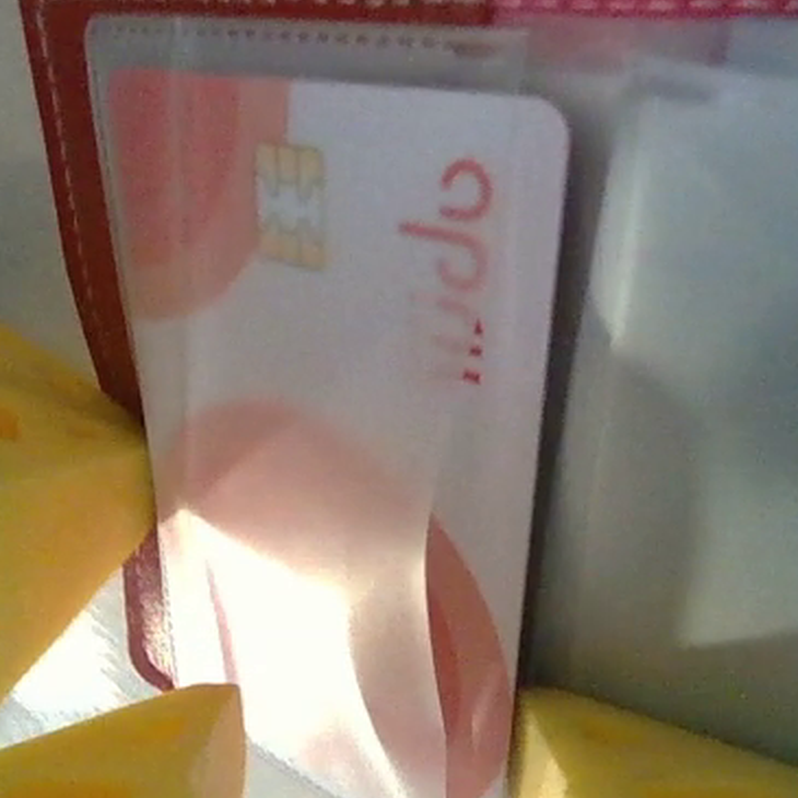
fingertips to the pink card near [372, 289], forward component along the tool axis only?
0.5 inches
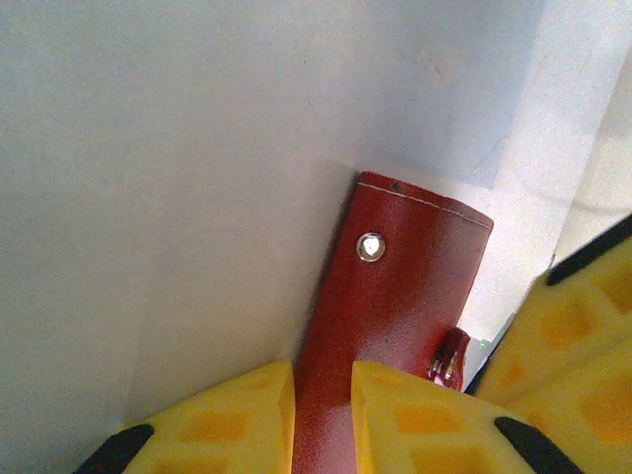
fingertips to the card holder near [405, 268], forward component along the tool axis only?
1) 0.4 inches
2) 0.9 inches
1
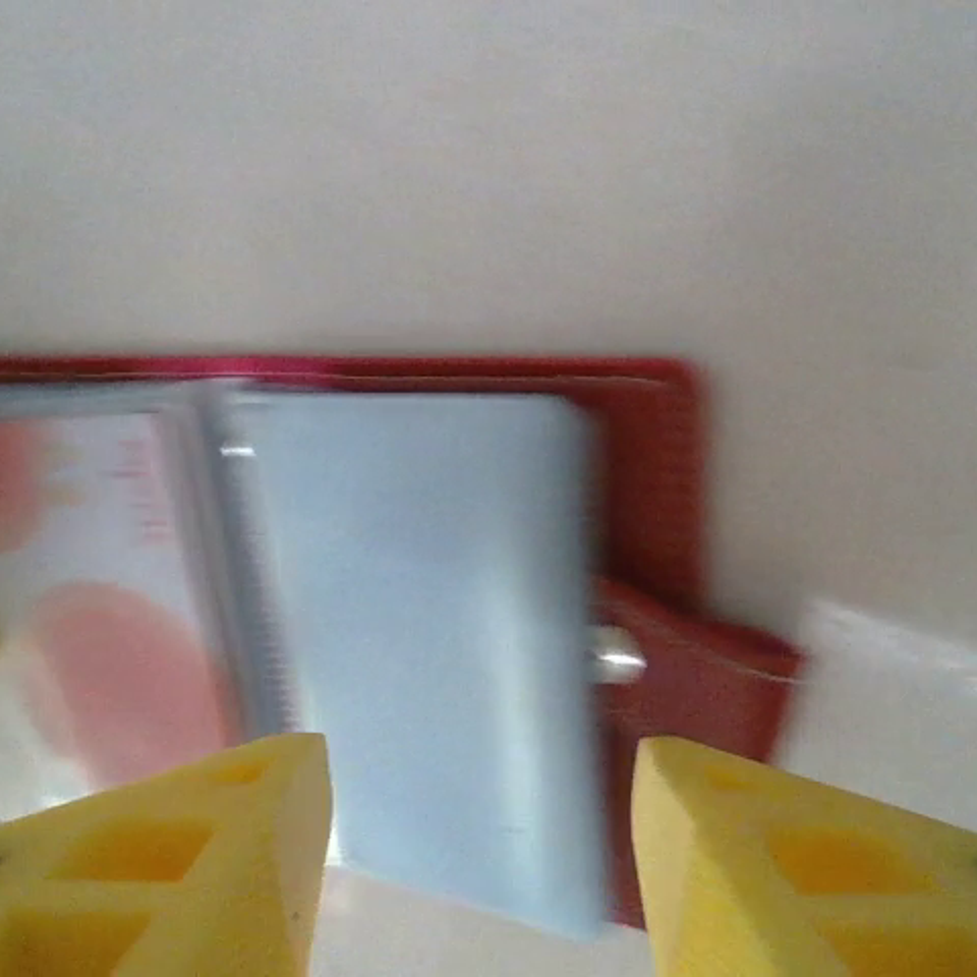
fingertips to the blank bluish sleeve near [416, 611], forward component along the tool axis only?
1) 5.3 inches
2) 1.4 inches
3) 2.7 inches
2
